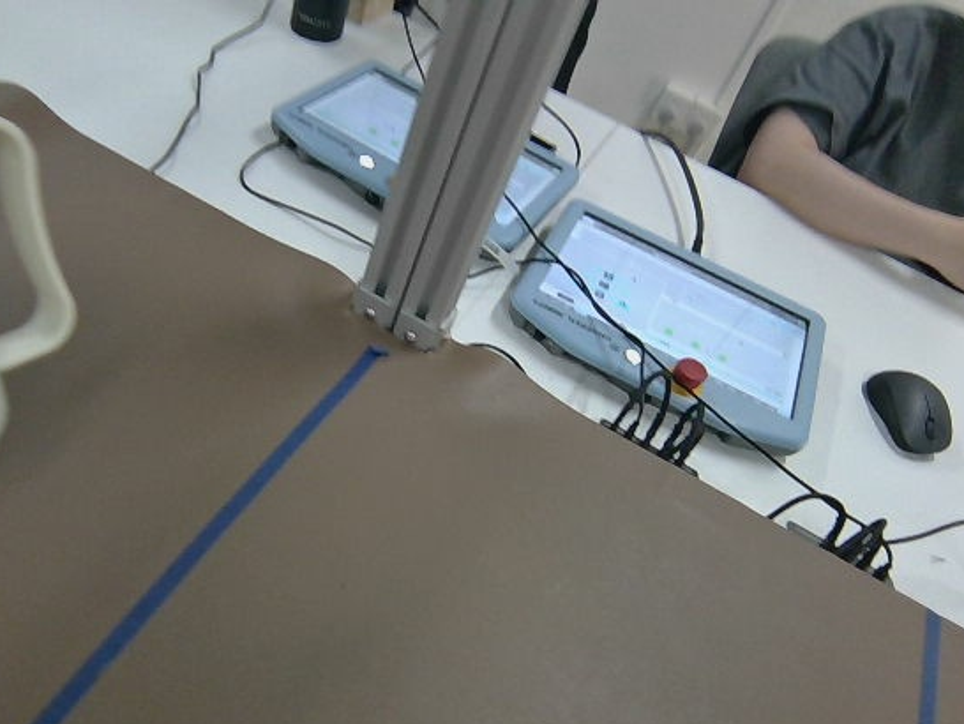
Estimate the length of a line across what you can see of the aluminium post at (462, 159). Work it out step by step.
Actual span ≈ 6.4 cm
Edges: (406, 136), (509, 179)
Apparent span = √((509 - 406)² + (179 - 136)²) = 112 px
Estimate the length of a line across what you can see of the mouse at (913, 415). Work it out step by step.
Actual span ≈ 9.6 cm
Edges: (888, 371), (935, 454)
Apparent span = √((935 - 888)² + (454 - 371)²) = 95 px
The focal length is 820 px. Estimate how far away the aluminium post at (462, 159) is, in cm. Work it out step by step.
Depth = focal length · actual span / apparent span = 820 · 6.4 / 112 = 46.9 cm
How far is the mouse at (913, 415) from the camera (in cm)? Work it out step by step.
Depth = focal length · actual span / apparent span = 820 · 9.6 / 95 = 82.9 cm
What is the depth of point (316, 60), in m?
1.023
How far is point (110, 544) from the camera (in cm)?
41.2
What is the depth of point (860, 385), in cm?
86.2
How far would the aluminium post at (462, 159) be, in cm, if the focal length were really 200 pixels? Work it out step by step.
Depth = focal length · actual span / apparent span = 200 · 6.4 / 112 = 11.4 cm
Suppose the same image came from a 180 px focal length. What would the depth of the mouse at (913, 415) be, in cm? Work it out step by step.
Depth = focal length · actual span / apparent span = 180 · 9.6 / 95 = 18.2 cm
